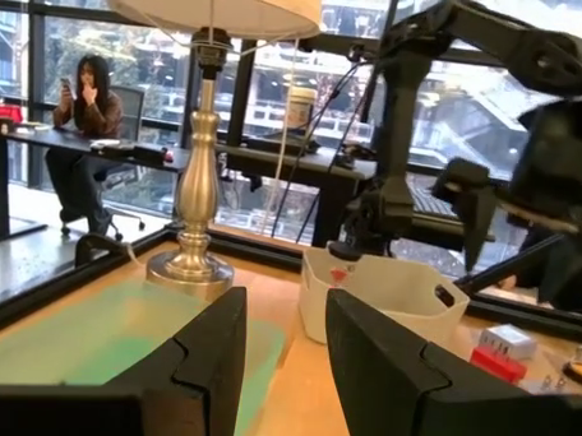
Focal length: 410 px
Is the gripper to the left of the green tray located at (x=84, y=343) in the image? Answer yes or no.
no
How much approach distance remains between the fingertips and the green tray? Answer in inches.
10.2
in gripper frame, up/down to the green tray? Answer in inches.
7.6 down
